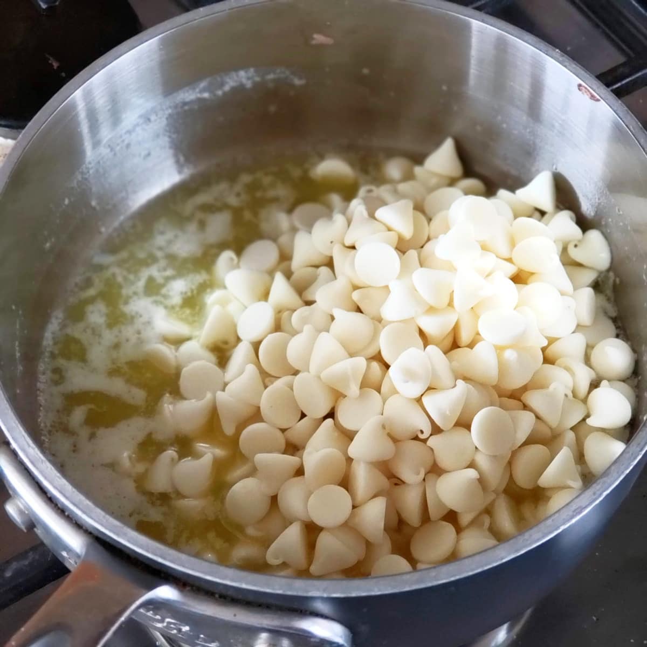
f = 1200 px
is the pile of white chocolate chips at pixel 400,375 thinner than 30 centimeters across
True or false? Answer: true
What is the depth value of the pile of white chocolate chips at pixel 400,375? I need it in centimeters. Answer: The depth is 29 centimeters.
